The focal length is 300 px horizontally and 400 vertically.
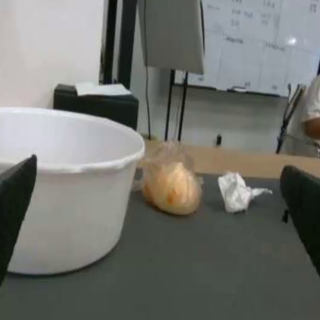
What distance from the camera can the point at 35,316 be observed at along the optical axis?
233mm

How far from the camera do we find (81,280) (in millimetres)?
282

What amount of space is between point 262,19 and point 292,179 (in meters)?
3.186

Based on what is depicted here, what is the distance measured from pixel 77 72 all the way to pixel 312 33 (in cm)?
302.2

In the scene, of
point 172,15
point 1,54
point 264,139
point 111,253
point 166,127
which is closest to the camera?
point 111,253

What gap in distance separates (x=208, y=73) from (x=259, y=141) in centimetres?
95.2

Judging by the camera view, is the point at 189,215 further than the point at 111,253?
Yes

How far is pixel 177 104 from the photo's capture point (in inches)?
116.06

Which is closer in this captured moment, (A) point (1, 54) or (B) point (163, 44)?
(A) point (1, 54)

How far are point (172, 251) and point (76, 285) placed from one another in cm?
12.3

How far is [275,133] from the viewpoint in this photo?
349.1cm

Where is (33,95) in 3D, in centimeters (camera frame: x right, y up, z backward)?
(-34.8, 13.3, -79.4)

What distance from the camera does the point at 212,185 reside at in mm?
581

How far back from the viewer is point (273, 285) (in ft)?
1.097

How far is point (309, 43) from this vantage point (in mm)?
3168

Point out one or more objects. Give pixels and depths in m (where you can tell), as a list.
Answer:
- crumpled white tissue (237,190): 0.476 m
- white round bowl (43,183)

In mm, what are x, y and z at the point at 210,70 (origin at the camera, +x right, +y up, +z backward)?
(477, 654, -2967)

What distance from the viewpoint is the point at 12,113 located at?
1.300 feet
